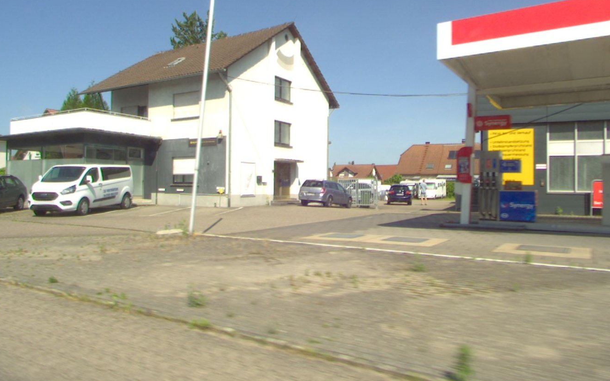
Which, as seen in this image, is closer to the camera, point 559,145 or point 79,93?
point 559,145

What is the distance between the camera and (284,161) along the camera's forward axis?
2626cm

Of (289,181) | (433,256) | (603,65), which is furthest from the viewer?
(289,181)

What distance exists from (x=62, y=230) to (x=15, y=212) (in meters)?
7.61

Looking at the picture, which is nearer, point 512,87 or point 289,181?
point 512,87

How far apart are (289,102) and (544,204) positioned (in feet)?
47.4

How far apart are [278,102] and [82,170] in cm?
1085

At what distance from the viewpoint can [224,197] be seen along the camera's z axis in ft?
73.0

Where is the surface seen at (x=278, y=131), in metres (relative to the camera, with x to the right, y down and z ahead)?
(-1.53, -3.29, 26.06)

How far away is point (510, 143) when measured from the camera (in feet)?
66.7

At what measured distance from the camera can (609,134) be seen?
1899cm

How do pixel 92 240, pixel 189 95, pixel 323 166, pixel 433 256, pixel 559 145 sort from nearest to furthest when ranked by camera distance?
1. pixel 433 256
2. pixel 92 240
3. pixel 559 145
4. pixel 189 95
5. pixel 323 166

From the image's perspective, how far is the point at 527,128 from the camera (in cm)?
2005

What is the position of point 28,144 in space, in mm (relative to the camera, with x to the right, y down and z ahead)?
(-15093, -2412, 24584)

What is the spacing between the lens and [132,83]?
2486 cm

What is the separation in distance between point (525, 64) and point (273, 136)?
15357mm

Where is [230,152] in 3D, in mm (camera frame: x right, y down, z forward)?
(-3670, -1826, 22184)

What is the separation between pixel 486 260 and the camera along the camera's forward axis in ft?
22.3

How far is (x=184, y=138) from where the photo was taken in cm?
2383

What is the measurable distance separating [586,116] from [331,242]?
1523 centimetres

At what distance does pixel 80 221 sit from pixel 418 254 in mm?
11848

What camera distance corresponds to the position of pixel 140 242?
29.9ft

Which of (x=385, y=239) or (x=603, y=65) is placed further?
(x=603, y=65)
